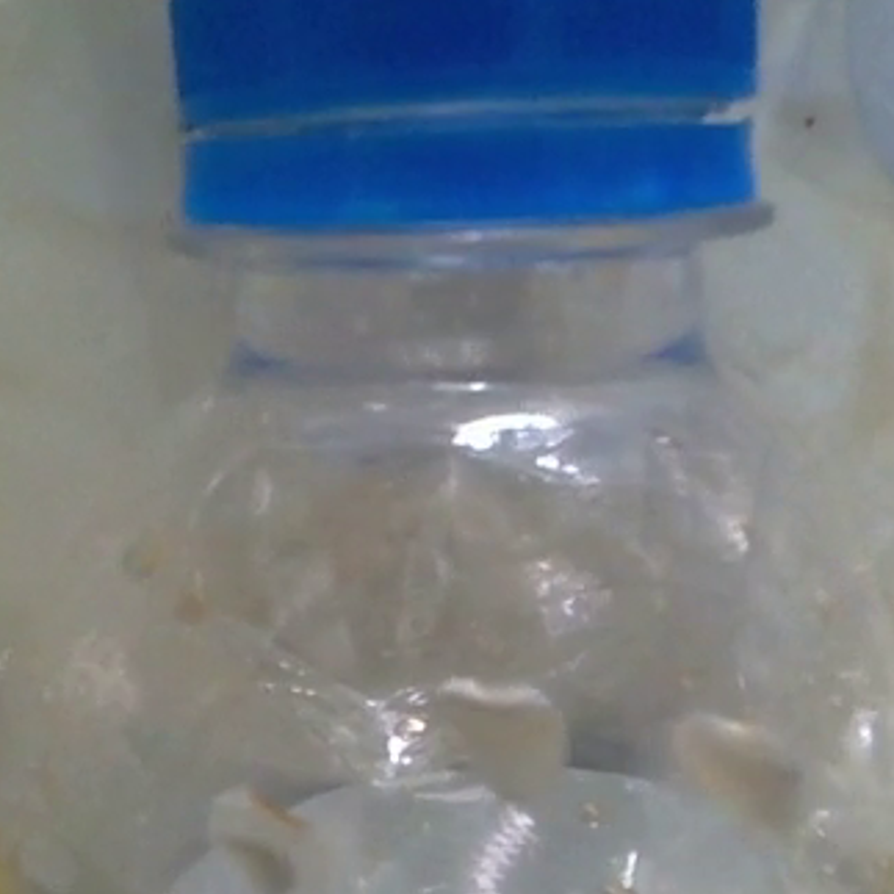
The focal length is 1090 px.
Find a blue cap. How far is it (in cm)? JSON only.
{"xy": [447, 26], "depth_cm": 6.1}
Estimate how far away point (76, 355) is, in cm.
8.3
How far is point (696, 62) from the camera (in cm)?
6.4
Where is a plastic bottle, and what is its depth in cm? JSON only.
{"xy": [452, 792], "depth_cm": 6.8}
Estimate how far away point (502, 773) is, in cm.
6.9
